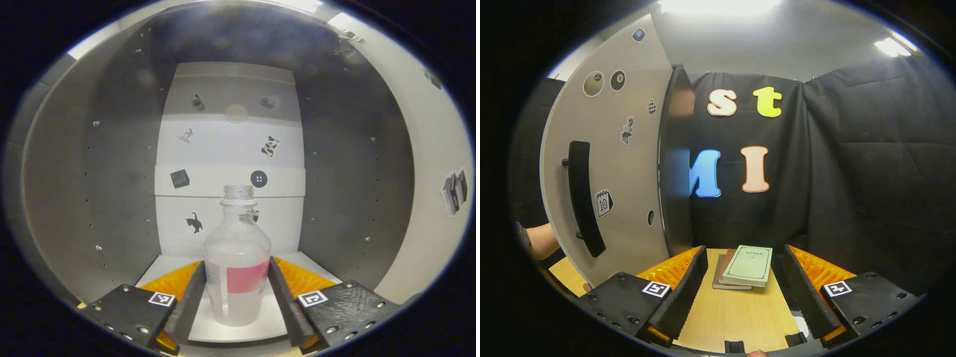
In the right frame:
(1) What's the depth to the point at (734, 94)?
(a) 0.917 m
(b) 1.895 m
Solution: (a)
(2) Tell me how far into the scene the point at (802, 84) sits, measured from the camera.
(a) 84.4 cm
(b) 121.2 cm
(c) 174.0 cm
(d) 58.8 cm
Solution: (a)
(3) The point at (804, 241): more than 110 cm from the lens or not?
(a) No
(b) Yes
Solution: (a)
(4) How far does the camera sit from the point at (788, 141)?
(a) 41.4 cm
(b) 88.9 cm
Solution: (b)
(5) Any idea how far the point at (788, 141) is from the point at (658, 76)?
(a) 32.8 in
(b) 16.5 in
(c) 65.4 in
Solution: (a)
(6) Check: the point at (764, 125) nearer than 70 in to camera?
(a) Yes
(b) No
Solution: (a)
